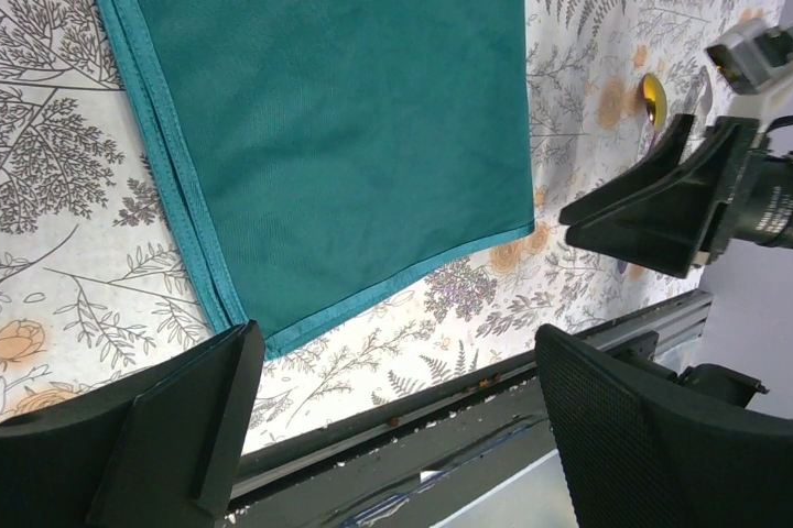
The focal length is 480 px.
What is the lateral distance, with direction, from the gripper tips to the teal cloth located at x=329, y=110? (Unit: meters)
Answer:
About 0.037 m left.
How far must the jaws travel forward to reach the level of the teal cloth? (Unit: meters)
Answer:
Roughly 0.148 m ahead of the tips.
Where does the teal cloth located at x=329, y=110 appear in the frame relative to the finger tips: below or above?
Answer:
In the frame, the teal cloth located at x=329, y=110 is above the finger tips.
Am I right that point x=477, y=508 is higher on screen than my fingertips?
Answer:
No.
